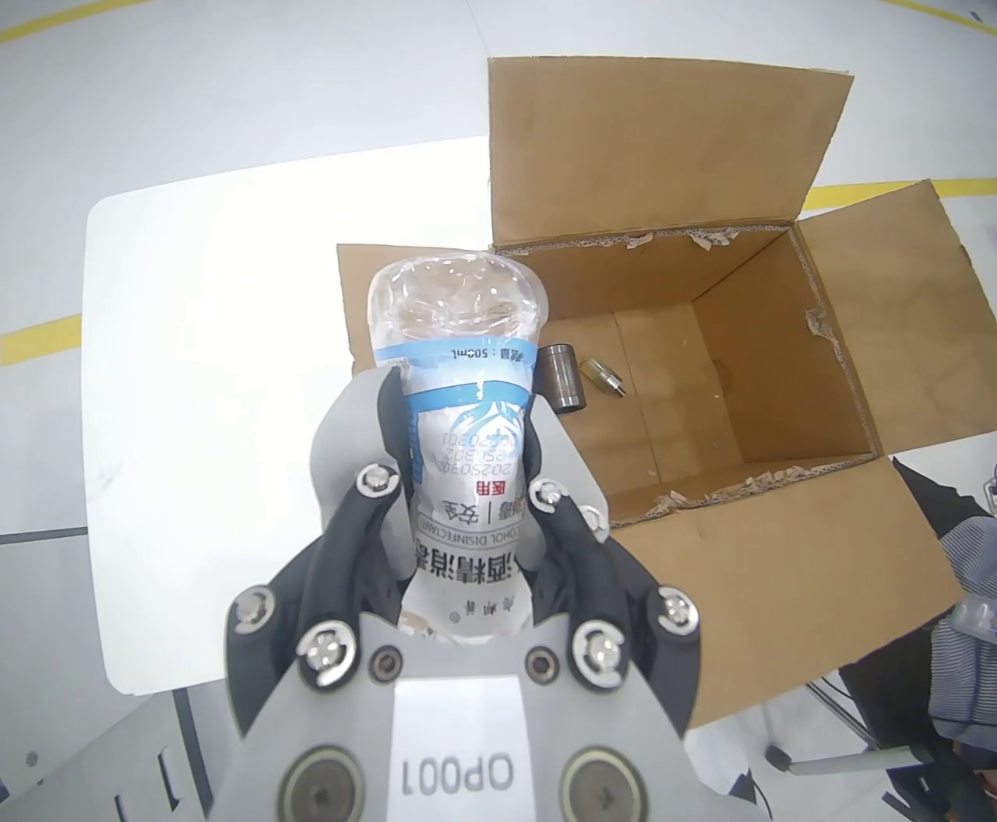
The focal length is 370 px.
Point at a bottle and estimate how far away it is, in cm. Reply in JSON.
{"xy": [458, 321], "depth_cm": 11.5}
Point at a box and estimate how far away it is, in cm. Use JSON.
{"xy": [776, 352], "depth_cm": 38.0}
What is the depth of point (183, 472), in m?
0.39
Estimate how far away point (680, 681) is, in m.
0.06
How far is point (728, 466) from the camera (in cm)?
44.7
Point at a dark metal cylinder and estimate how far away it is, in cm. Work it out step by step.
Position in the image: (555, 375)
Edge pixels: (550, 346), (563, 412)
Span in pixels = √((563 - 550)² + (412 - 346)²) = 67 px
Actual span ≈ 7.3 cm
Distance = focal length · actual span / span in pixels = 370 · 7.3 / 67 = 40.3 cm
